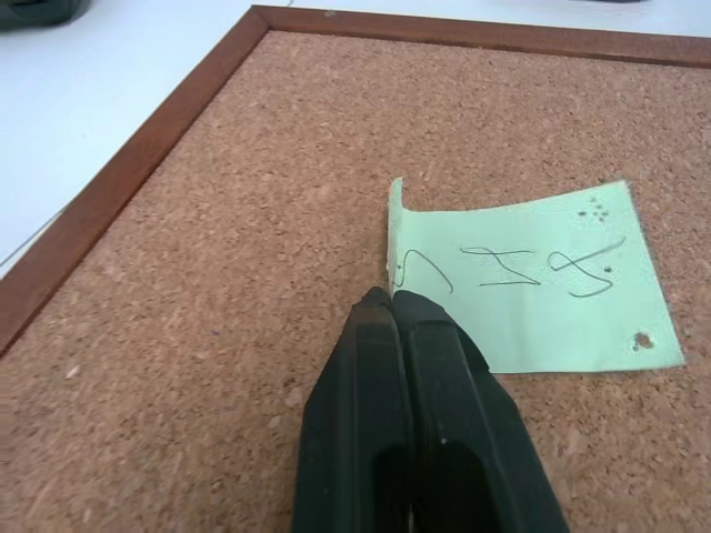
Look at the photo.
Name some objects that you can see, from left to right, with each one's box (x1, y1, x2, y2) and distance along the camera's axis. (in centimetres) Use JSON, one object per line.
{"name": "cork board", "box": [3, 32, 711, 532], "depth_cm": 10.6}
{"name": "green paper note", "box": [388, 179, 683, 373], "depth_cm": 11.3}

